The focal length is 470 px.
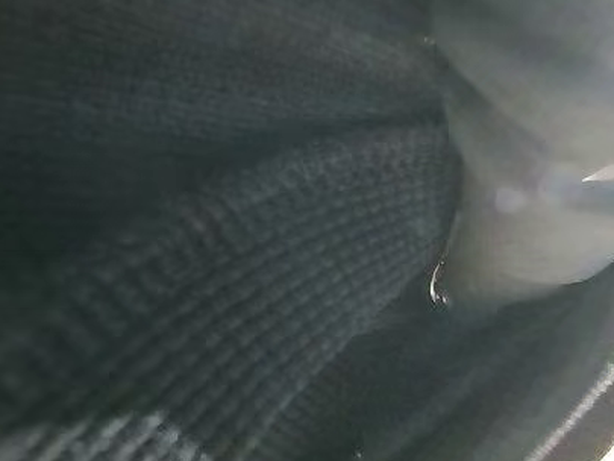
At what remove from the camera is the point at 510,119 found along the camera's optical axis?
2.54 inches

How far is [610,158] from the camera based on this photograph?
0.060m

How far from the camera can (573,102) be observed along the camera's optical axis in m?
0.056

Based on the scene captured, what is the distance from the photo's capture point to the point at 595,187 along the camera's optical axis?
0.064 m

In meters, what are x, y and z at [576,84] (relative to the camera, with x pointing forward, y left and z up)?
(0.054, -0.032, 0.017)

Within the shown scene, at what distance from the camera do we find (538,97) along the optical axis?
5.9 centimetres

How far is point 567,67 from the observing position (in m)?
0.054

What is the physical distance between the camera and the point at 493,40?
59mm

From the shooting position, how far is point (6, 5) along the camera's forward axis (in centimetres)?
6.3

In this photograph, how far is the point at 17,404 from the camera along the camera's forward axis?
3.56 inches
